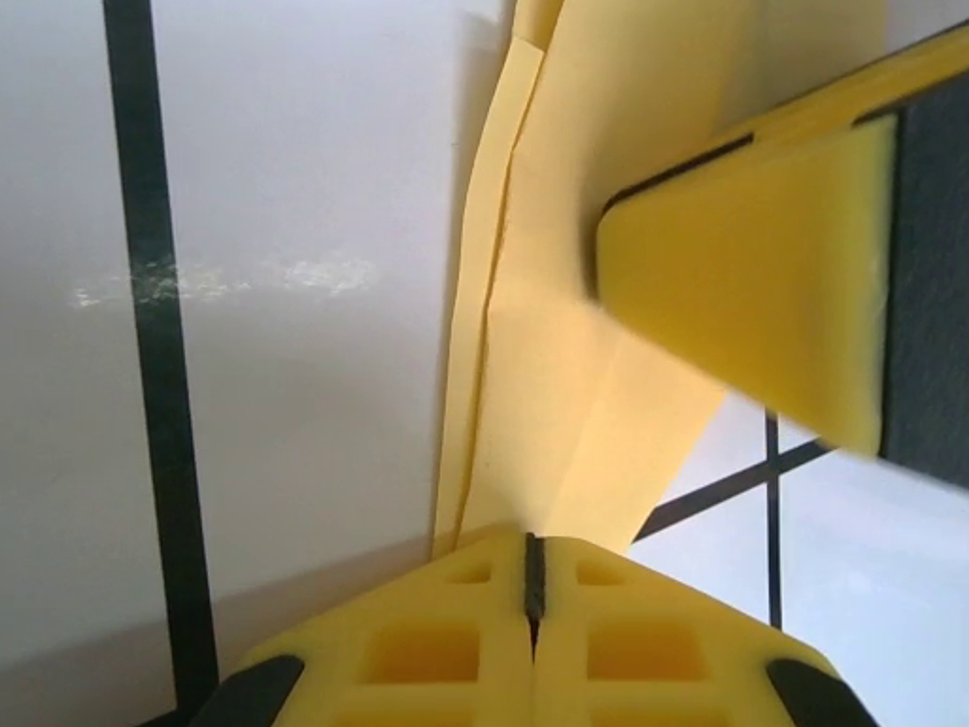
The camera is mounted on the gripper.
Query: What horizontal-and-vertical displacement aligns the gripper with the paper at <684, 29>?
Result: right 23 millimetres and up 59 millimetres
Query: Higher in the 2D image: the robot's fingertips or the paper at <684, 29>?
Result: the paper at <684, 29>
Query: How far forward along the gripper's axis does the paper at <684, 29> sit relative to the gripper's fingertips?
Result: 51 millimetres
